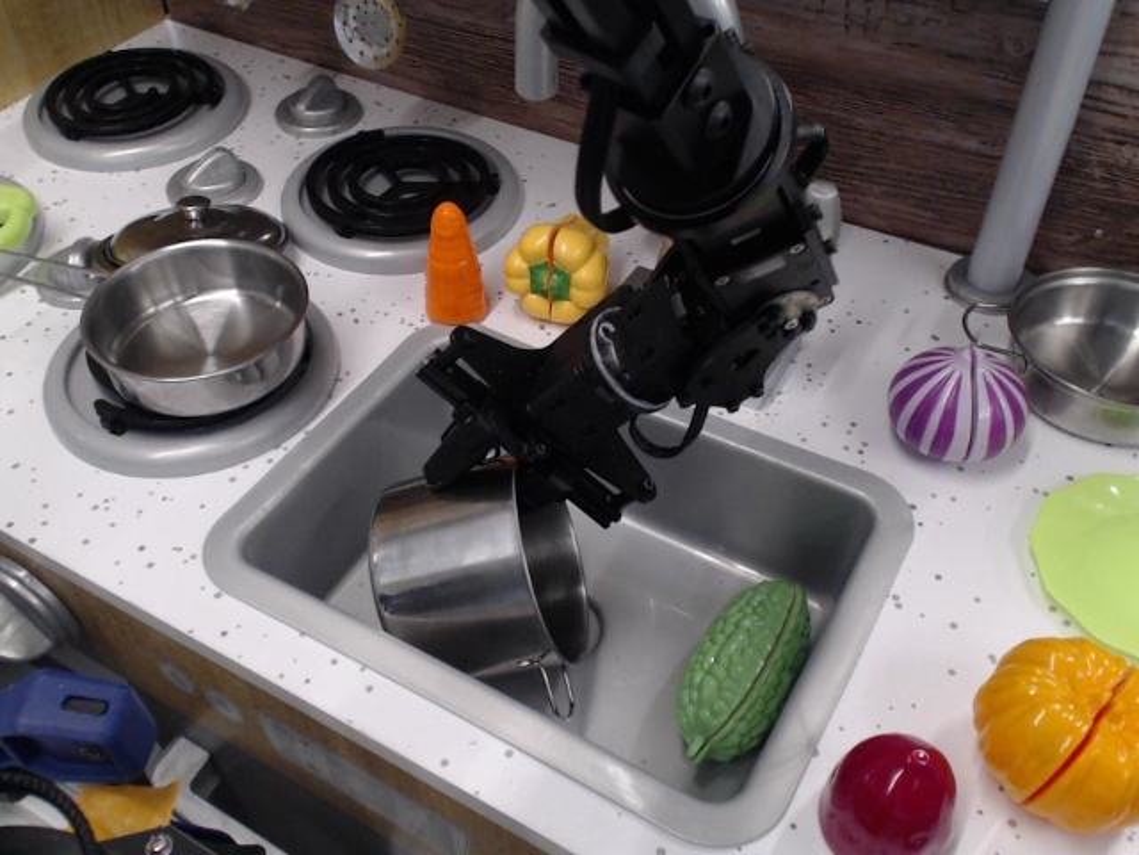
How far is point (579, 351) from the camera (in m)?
0.39
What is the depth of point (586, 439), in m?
0.40
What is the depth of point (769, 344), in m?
0.34
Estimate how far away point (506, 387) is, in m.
0.40
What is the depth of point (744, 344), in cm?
33.9
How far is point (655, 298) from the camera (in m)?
0.36
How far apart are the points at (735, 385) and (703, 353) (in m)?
0.03
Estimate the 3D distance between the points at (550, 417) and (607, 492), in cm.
5.1
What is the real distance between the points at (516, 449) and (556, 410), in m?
0.04
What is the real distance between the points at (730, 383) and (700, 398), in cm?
1.2
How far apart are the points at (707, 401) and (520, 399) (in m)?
0.07
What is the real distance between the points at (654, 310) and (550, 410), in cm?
5.8
